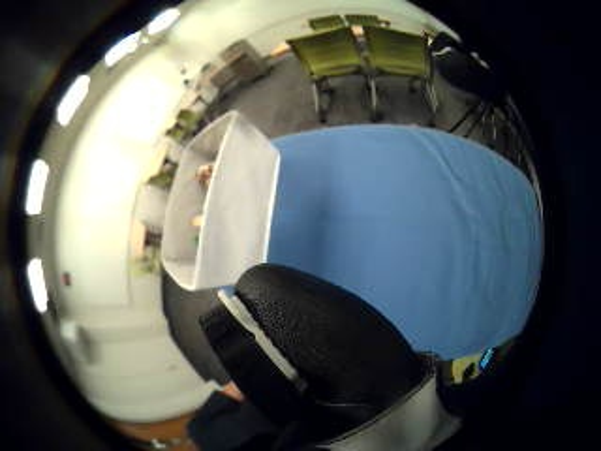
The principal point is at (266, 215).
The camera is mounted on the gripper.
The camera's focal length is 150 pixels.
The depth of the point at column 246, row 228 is 11 in.
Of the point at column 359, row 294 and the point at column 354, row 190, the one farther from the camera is the point at column 354, row 190.
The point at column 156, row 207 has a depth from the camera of 91 in.
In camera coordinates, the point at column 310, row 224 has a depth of 11 in.
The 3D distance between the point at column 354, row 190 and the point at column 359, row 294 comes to 8 in.
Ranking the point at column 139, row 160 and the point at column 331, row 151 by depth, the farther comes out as the point at column 139, row 160.
